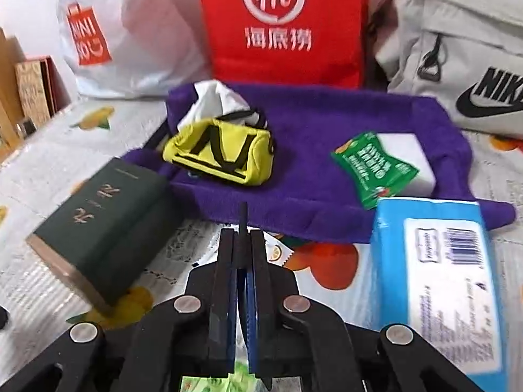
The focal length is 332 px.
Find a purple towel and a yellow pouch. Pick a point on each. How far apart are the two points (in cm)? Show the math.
Purple towel: pixel (315, 176), depth ~ 33.9 cm
Yellow pouch: pixel (218, 154), depth ~ 34.4 cm
Gap in the image plane ~ 10.3 cm
Depth gap = 34.4 - 33.9 = 0.5 cm
Distance = sqrt(gap in the image plane**2 + depth gap**2) = sqrt(10.3**2 + 0.5**2) = 10.3 cm
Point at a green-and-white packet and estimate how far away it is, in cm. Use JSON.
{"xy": [379, 165], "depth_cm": 29.4}
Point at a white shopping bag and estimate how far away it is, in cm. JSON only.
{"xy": [106, 15], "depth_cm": 40.6}
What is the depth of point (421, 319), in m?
0.156
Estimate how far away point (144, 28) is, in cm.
43.5
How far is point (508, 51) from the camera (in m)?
0.304
